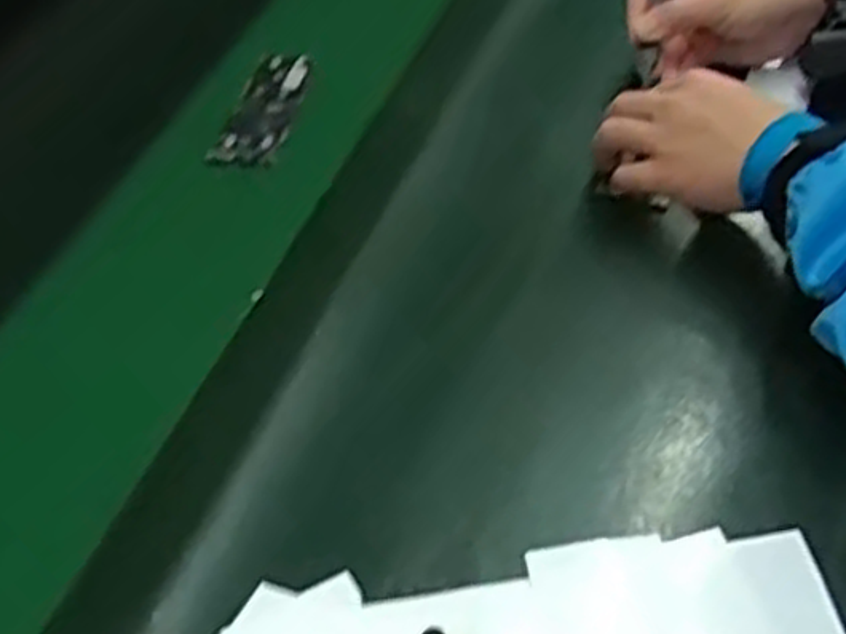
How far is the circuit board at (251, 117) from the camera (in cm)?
72.6
